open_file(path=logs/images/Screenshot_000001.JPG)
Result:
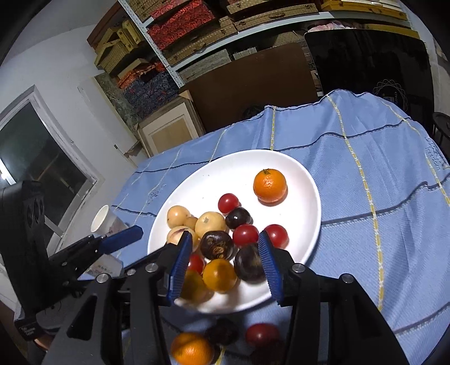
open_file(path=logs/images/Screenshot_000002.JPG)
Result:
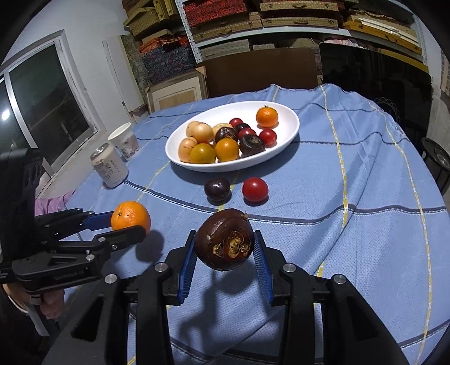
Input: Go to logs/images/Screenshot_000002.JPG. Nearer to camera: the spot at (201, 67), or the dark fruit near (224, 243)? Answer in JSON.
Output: {"result": "dark fruit near (224, 243)"}
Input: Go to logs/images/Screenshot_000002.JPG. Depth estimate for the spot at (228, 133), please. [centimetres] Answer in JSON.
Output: {"result_cm": 27}
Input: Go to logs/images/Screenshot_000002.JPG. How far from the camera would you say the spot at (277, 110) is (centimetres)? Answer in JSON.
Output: {"result_cm": 33}
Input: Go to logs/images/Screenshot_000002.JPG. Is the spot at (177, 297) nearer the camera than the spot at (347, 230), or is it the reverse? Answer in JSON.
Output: {"result": "spot at (177, 297)"}
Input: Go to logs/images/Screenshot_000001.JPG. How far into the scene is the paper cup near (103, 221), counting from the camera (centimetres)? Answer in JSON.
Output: {"result_cm": 29}
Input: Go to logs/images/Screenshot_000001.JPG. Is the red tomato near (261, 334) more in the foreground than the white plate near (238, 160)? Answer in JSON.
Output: {"result": true}
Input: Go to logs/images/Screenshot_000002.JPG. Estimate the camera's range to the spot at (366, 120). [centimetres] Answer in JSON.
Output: {"result_cm": 27}
